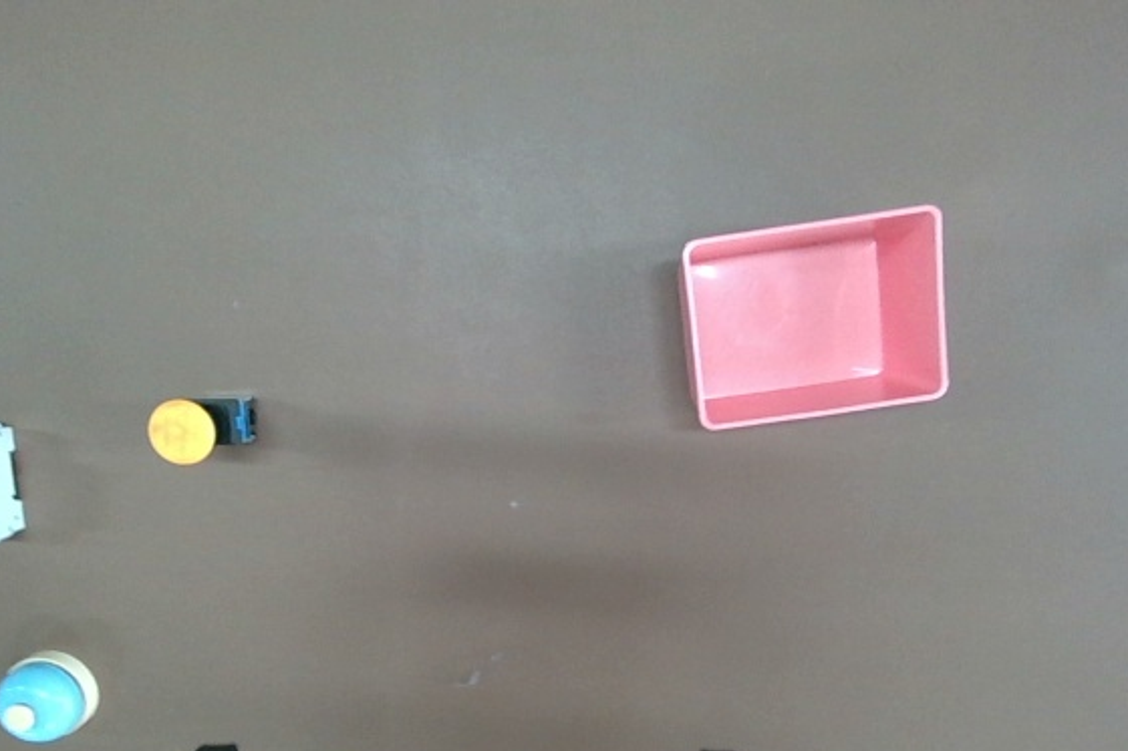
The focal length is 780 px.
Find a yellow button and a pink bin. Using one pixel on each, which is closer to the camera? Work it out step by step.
Yellow button: pixel (182, 427), depth ≈ 45.8 cm
Pink bin: pixel (812, 321), depth ≈ 51.2 cm
Compare the depths: 45.8 < 51.2
Answer: yellow button
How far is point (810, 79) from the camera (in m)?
0.482
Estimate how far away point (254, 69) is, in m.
0.488
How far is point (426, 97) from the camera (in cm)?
48.9
